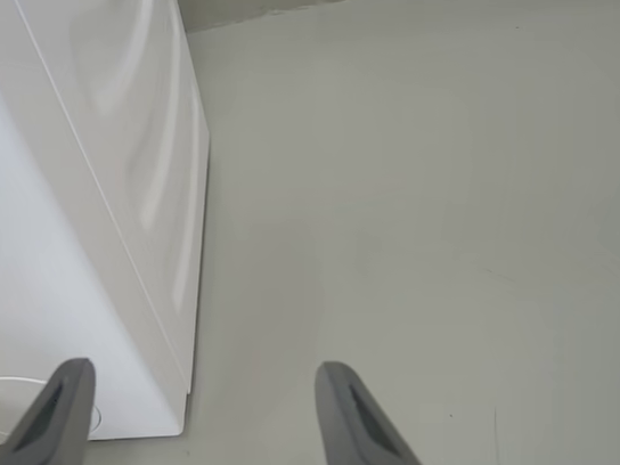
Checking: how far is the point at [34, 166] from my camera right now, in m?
0.231 m
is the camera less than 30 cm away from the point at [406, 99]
No
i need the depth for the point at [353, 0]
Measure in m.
0.920 m
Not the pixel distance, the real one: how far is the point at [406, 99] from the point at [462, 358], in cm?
36.2 cm
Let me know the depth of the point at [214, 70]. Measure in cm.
83.9 cm
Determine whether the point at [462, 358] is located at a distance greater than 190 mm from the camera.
Yes
